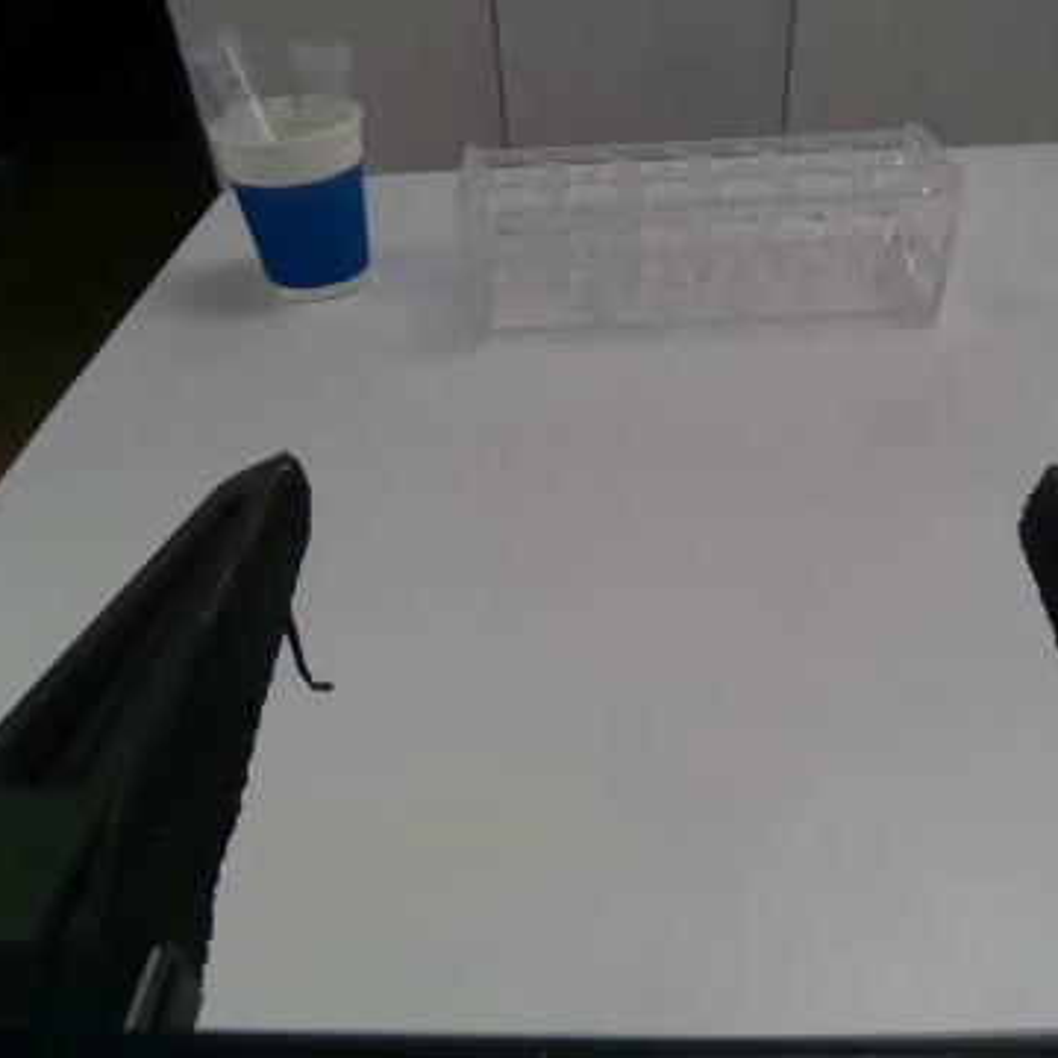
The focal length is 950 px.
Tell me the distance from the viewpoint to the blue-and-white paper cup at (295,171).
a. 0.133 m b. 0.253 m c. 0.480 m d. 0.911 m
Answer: c.
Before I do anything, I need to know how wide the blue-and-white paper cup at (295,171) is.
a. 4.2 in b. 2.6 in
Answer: b.
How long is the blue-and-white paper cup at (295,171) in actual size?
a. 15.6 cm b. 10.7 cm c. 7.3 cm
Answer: b.
